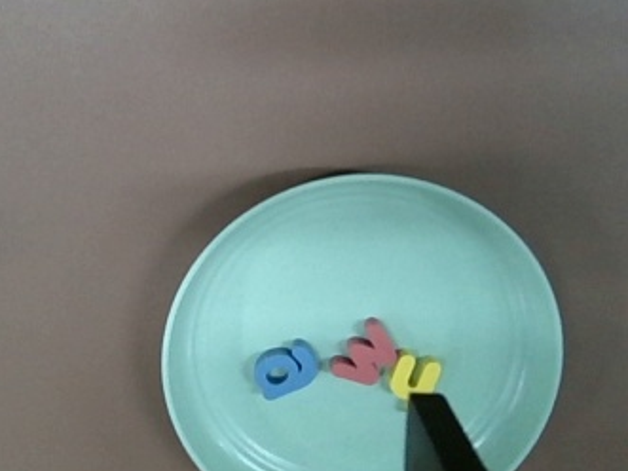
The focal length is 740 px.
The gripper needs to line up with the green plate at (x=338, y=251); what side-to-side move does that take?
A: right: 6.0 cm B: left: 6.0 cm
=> A
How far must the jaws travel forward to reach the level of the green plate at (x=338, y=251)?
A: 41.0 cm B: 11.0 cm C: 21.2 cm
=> C
